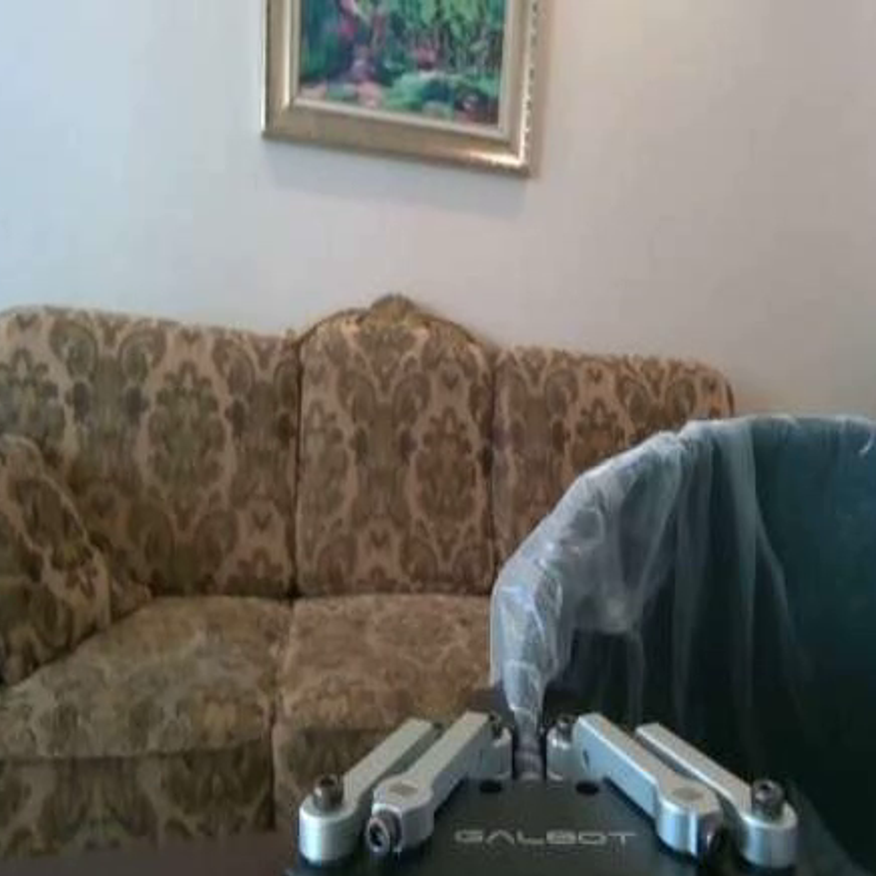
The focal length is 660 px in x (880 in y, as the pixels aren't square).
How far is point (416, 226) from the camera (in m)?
2.057
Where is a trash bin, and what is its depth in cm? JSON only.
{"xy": [836, 601], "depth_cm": 30.4}
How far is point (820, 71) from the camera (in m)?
2.292
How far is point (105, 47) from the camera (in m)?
1.801
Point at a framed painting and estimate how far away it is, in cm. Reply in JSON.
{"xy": [412, 79], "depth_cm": 199.2}
